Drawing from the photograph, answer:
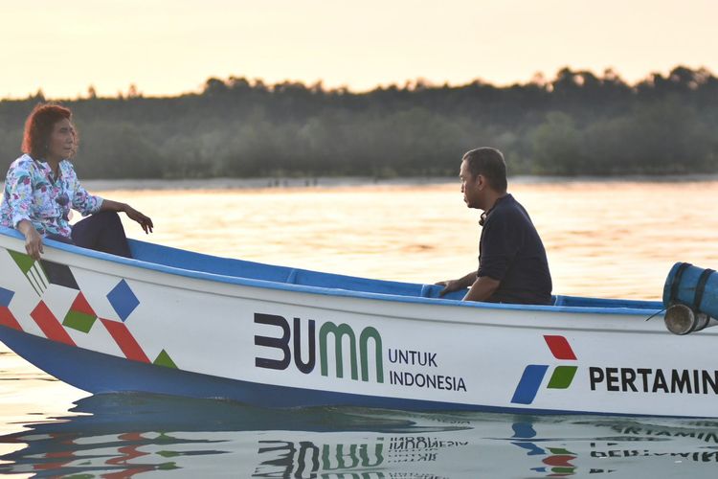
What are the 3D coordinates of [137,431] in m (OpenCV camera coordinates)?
(-1.30, 1.12, 14.61)

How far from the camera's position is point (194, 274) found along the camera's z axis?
14.8 metres

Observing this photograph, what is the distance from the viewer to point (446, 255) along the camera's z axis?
141 ft

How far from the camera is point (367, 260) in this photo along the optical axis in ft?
133

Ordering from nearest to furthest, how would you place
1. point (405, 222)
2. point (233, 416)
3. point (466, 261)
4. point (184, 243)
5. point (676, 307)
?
point (676, 307), point (233, 416), point (466, 261), point (184, 243), point (405, 222)

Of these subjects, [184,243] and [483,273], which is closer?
[483,273]

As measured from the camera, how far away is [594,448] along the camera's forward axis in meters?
13.3

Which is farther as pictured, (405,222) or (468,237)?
(405,222)

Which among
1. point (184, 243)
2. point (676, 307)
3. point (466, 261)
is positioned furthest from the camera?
point (184, 243)

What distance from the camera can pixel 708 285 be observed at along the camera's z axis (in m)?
12.7

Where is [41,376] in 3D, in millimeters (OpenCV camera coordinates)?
(-2370, 1019, 18641)

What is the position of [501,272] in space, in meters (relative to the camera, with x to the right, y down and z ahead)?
(0.79, 0.18, 13.90)

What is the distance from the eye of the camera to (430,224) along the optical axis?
68.9 metres

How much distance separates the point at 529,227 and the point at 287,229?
161ft

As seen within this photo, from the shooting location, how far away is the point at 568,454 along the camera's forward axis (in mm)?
13125

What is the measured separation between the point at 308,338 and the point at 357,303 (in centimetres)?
56

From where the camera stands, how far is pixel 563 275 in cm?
3431

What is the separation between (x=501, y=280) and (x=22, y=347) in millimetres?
3908

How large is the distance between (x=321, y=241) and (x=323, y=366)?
3662 cm

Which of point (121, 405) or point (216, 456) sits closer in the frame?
point (216, 456)

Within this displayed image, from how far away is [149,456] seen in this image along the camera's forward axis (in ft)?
43.8

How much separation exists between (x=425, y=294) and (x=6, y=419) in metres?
2.99

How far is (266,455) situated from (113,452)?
886 mm
